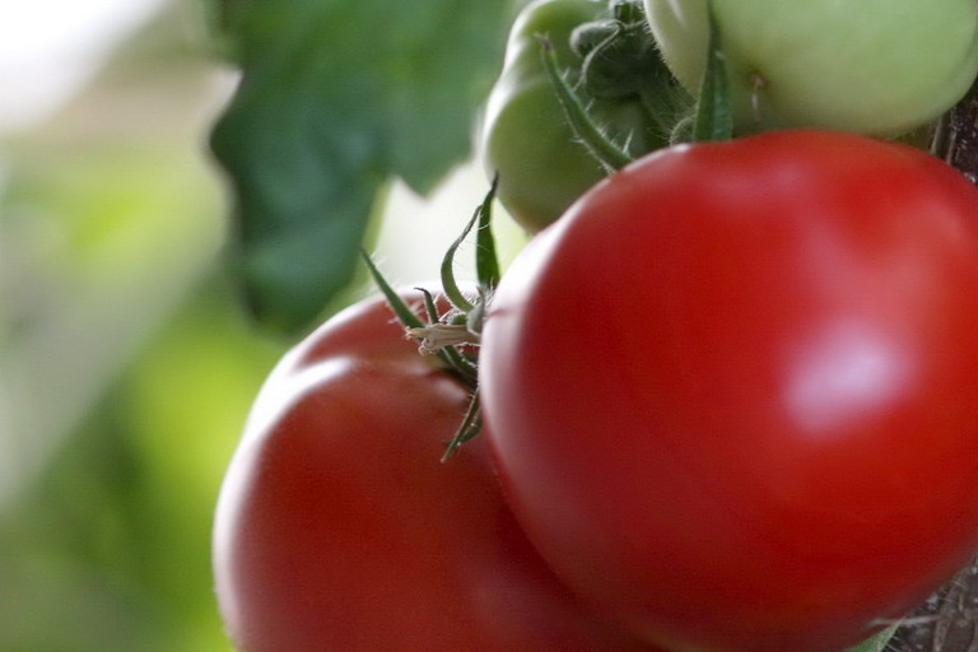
The physical length of the tomato calyx at (x=455, y=317) comes to roughly 0.040 metres.
Looking through the camera, the tomato calyx at (x=455, y=317) is about 0.302 metres away.
